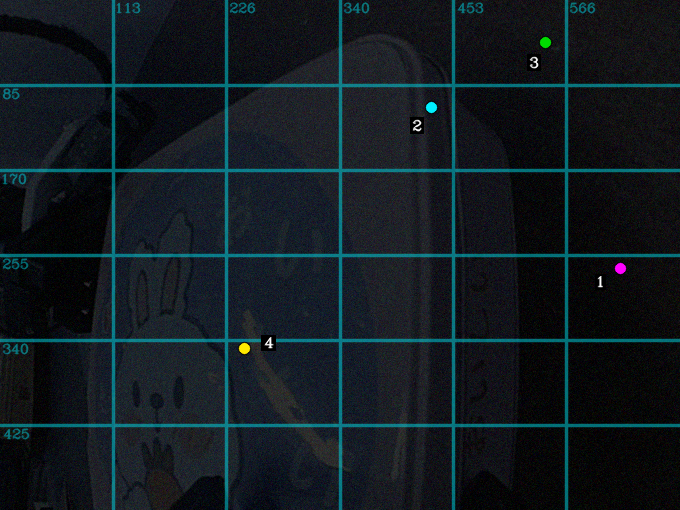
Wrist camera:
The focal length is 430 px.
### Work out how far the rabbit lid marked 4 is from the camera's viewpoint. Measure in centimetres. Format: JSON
{"value_cm": 10.1}

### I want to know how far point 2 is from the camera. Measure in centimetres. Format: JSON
{"value_cm": 8.6}

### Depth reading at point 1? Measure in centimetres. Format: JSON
{"value_cm": 10.2}

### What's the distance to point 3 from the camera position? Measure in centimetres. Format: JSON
{"value_cm": 12.8}

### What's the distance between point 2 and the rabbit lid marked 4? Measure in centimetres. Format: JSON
{"value_cm": 7.0}

